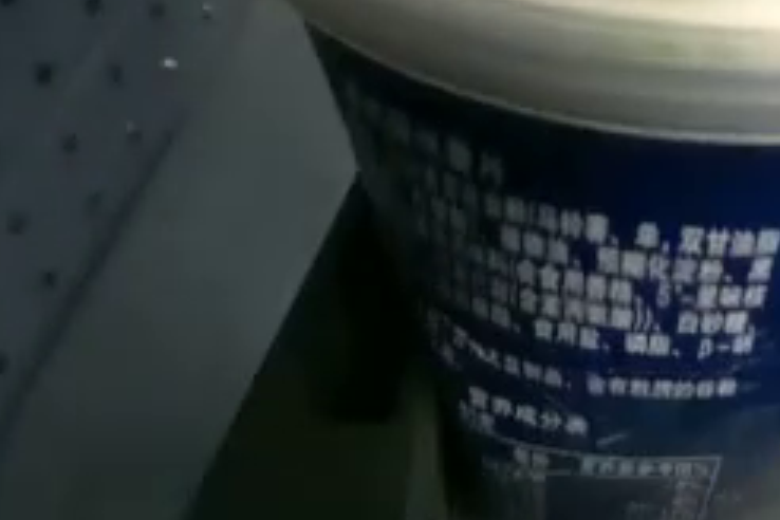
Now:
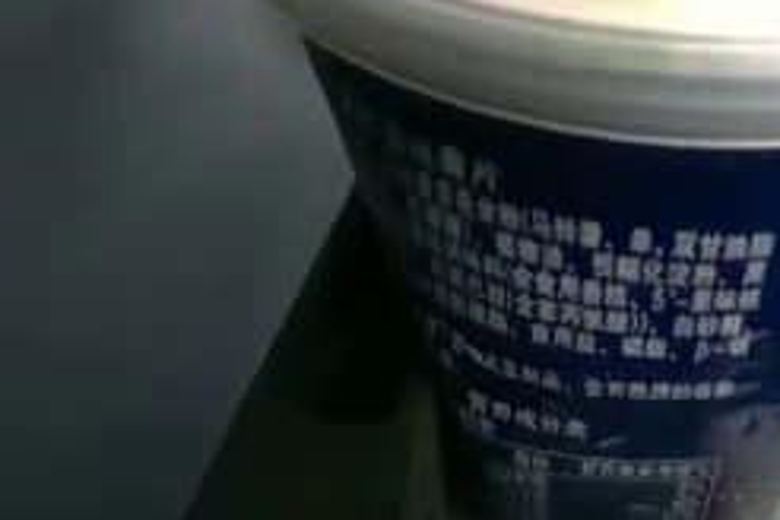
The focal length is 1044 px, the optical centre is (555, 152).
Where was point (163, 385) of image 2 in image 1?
out of view
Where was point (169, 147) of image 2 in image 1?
hidden
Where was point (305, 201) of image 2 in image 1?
hidden
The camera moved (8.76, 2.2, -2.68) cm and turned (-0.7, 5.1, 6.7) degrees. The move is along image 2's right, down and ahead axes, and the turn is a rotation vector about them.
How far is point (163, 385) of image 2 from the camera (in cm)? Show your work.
In image 1: out of view, so can't triangulate
Depth by eye ~ 26.5 cm
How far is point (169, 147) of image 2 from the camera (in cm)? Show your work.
In image 1: hidden, so can't triangulate
Depth by eye ~ 31.6 cm
